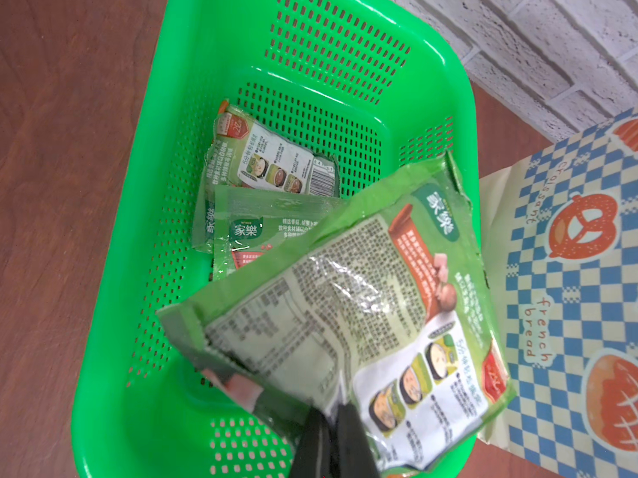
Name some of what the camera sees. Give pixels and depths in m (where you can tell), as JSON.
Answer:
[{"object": "green basket", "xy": [152, 253], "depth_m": 0.172}, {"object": "green condiment packet", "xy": [351, 316]}]

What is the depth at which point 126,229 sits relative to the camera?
15.5 cm

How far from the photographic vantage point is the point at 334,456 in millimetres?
73

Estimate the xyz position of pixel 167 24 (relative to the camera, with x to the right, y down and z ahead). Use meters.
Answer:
(-0.091, -0.121, 0.185)

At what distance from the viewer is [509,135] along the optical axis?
0.453 metres

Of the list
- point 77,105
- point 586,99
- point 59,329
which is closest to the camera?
point 59,329

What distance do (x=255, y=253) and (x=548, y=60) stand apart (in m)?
0.516

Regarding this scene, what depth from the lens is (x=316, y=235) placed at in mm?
90

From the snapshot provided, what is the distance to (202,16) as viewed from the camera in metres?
0.202

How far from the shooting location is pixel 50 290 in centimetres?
21.4

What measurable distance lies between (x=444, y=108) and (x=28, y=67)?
35.7cm

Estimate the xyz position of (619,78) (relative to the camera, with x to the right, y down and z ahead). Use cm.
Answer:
(45.0, -22.4, 41.4)

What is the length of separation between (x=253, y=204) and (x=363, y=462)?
205mm

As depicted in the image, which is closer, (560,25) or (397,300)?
(397,300)

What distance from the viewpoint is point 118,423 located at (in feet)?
0.490

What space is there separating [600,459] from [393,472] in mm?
208

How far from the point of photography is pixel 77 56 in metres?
0.249

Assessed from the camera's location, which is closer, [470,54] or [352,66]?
[352,66]
